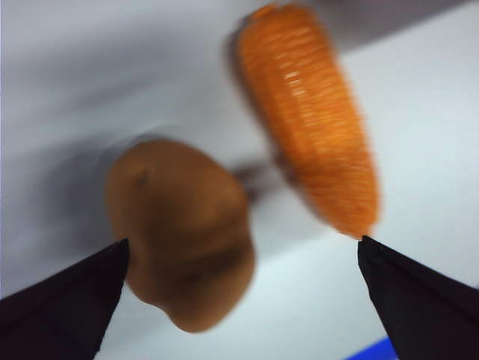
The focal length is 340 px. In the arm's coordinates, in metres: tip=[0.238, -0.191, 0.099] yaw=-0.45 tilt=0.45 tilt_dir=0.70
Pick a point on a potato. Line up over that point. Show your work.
Potato: pixel (183, 240)
Where the gripper would land: (233, 240)
Gap right in the image ≈ -0.023 m
Gap up in the image ≈ 0.001 m
Image right, in the arm's axes = (cos(yaw), sin(yaw)) = (cos(-0.45), sin(-0.45)) = (0.900, -0.435)
Image up, in the arm's axes = (-sin(yaw), cos(yaw)) = (0.435, 0.900)
Move = gap right · image right + gap up · image up = -0.023 · (0.900, -0.435) + 0.001 · (0.435, 0.900) = (-0.020, 0.011) m
Goal = tip + move = (0.238, -0.191) + (-0.020, 0.011) = (0.218, -0.180) m
Distance to move = √((-0.020)² + 0.011²) = 0.023 m
Lined up before the move (within 0.02 m)? 0.023 ≥ 0.02, so no
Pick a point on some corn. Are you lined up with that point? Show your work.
Corn: pixel (310, 121)
Where the gripper would land: (233, 240)
Gap right in the image ≈ 0.042 m
Gap up in the image ≈ 0.059 m
Image right, in the arm's axes = (cos(yaw), sin(yaw)) = (cos(-0.45), sin(-0.45)) = (0.900, -0.435)
Image up, in the arm's axes = (-sin(yaw), cos(yaw)) = (0.435, 0.900)
Move = gap right · image right + gap up · image up = 0.042 · (0.900, -0.435) + 0.059 · (0.435, 0.900) = (0.063, 0.035) m
Goal = tip + move = (0.238, -0.191) + (0.063, 0.035) = (0.301, -0.156) m
Distance to move = √(0.063² + 0.035²) = 0.072 m
Lined up (within 0.02 m)? 0.072 ≥ 0.02, so no
